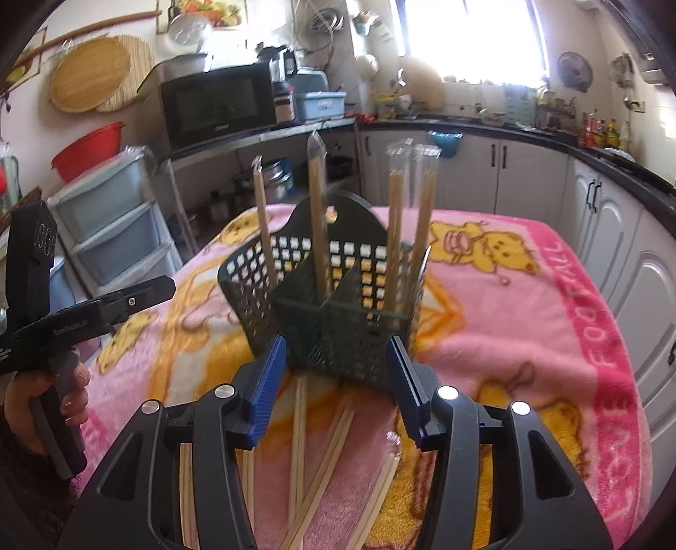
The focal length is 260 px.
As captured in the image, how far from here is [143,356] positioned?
0.29m

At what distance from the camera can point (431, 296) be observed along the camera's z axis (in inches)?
12.82

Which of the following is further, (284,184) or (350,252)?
(284,184)

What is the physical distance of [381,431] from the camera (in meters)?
0.19

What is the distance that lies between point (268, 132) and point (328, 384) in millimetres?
972

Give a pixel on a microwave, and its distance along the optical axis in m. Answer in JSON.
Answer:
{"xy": [220, 106], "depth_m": 0.652}

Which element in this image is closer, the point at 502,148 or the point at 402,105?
the point at 502,148

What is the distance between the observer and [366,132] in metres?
1.41

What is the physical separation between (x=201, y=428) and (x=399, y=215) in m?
0.19

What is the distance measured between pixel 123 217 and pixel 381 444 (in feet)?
2.73

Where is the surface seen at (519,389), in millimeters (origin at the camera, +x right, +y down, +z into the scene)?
(181, 110, 190)

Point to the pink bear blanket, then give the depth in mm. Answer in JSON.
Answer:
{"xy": [528, 322], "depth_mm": 256}

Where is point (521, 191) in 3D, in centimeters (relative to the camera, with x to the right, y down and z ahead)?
(100.6, -46.9, 108.0)

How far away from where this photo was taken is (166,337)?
1.059 ft

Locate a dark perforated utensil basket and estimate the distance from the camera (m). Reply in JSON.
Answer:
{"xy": [338, 305], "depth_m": 0.178}

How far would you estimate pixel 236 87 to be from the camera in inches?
25.51

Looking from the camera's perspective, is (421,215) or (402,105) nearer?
(421,215)

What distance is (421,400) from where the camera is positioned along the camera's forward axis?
0.247ft

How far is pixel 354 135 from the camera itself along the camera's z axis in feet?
4.63

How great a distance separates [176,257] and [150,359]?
0.63 metres
